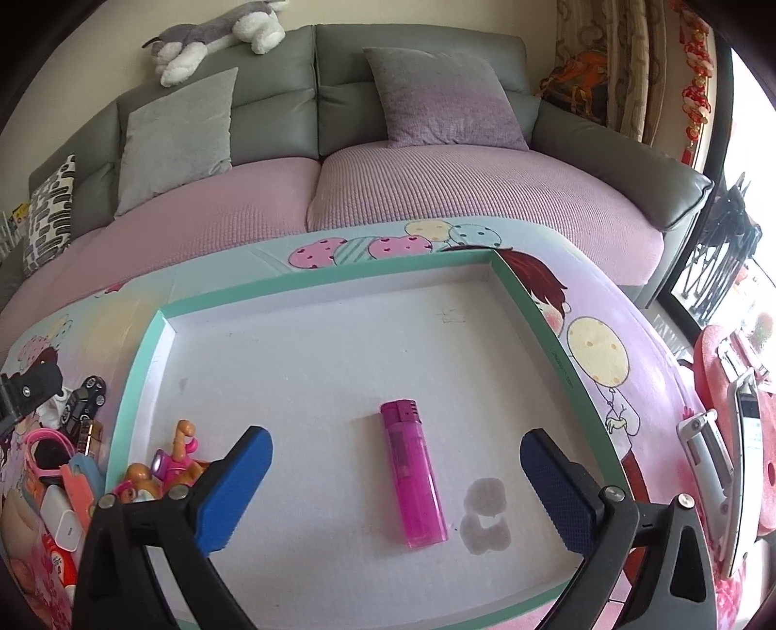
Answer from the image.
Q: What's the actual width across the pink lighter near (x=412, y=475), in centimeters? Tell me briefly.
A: Side to side, the width of the pink lighter near (x=412, y=475) is about 2.0 centimetres.
